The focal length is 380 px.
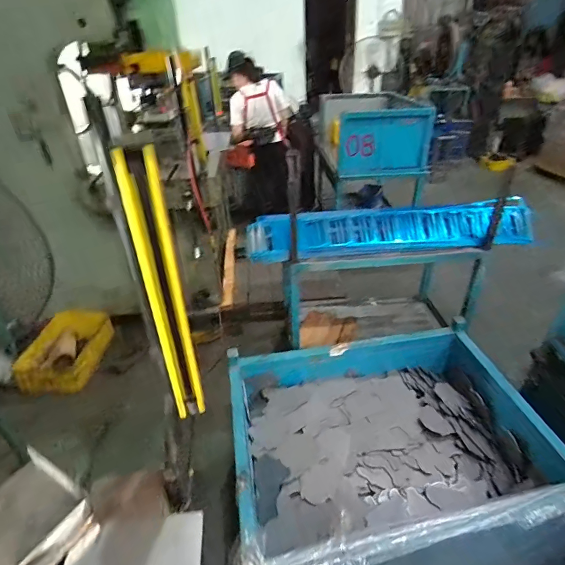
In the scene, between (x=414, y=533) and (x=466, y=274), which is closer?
(x=414, y=533)

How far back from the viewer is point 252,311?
2.45m

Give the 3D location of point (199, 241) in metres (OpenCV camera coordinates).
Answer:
(-0.491, -0.242, 2.217)

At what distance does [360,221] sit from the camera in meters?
1.73

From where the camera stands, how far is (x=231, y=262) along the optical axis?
110.63 inches

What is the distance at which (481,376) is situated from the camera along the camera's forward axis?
141.8cm

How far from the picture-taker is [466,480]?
1.18 metres

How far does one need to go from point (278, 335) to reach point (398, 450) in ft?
4.32

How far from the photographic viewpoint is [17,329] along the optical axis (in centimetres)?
236.8

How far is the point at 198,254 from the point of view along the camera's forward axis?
2205mm

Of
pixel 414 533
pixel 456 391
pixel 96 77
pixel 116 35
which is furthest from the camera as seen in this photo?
pixel 96 77

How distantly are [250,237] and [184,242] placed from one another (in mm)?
663

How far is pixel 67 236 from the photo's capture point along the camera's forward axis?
247.5 centimetres

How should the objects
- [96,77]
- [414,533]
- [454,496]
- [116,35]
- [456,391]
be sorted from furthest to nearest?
[96,77], [116,35], [456,391], [454,496], [414,533]

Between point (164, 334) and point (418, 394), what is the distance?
3.940 ft

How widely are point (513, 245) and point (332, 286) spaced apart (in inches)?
44.85

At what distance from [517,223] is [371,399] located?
115.7 centimetres

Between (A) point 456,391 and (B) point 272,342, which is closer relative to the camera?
(A) point 456,391

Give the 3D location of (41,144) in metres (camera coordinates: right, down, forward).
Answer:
(-1.192, -0.683, 1.858)

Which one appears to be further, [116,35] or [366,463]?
[116,35]

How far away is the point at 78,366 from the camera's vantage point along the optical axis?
2.21 metres

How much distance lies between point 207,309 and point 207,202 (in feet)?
2.80

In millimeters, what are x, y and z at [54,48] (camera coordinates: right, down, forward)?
(-1081, -1110, 1775)
